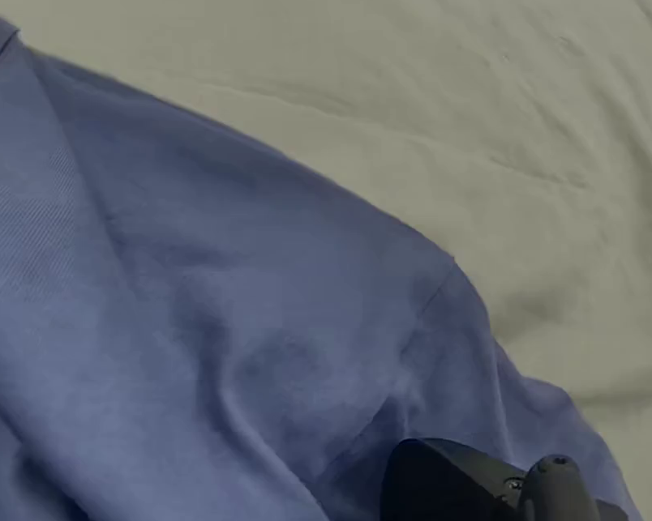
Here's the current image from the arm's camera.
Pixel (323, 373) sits 13.6 centimeters from the camera.
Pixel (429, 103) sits 16.9 centimeters from the camera.
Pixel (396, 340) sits 15.2 centimeters from the camera.
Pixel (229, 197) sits 14.6 centimeters from the camera.
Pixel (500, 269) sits 14.3 centimeters from the camera.
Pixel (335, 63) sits 16.3 centimeters from the camera.
